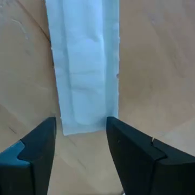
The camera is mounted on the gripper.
The spot at column 86, row 23 is at a depth of 3.2 inches.
The distance between the lens and the narrow white paper strip packet at column 84, row 64 is 3.5 inches.
The distance from the camera to the spot at column 6, row 37 is 3.0 inches.
In this image, the depth of the spot at column 96, row 56 is roughly 3.5 inches.
